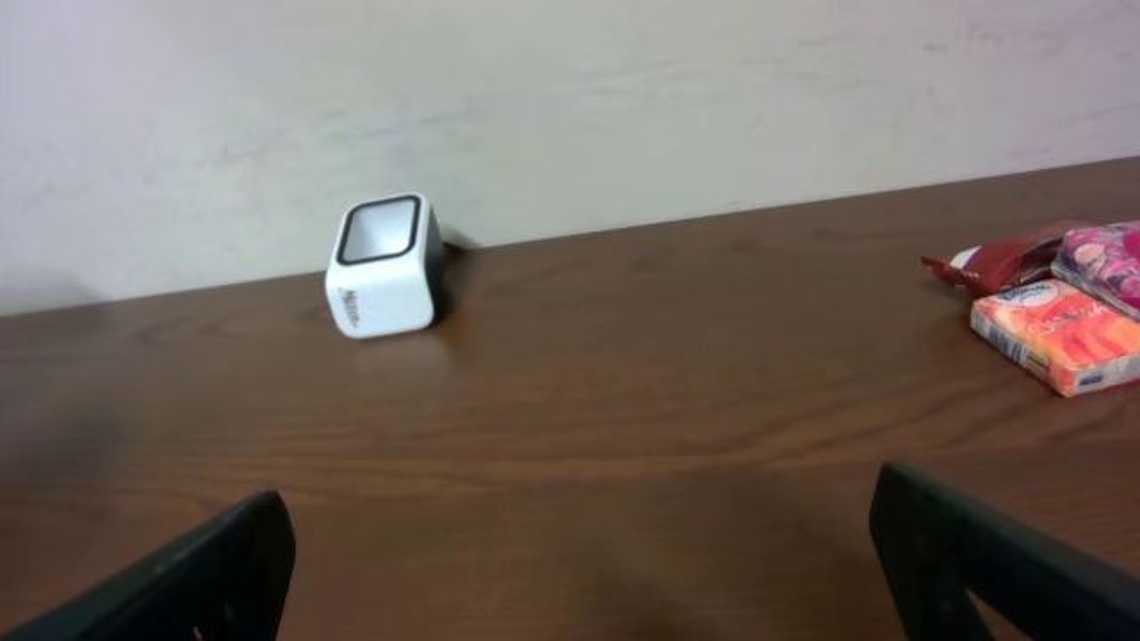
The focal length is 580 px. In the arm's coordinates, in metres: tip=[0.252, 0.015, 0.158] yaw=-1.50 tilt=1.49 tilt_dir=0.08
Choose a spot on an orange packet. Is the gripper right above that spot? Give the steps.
Orange packet: at (1062, 335)
Going straight down, the gripper lands: below the picture
Offset right in the picture ≈ 0.256 m
Offset up in the picture ≈ 0.209 m
Picture right, in the arm's axes = (cos(yaw), sin(yaw)) = (cos(-1.50), sin(-1.50)) = (0.071, -0.997)
Picture up, in the arm's axes = (-sin(yaw), cos(yaw)) = (0.997, 0.071)
Move = offset right * picture right + offset up * picture up = 0.256 * (0.071, -0.997) + 0.209 * (0.997, 0.071) = (0.227, -0.240) m
Goal = tip + move = (0.252, 0.015) + (0.227, -0.240) = (0.479, -0.225) m
Distance to move = sqrt(0.227^2 + (-0.240)^2) = 0.330 m
Lined up (within 0.02 m)? 0.330 >= 0.02, so no
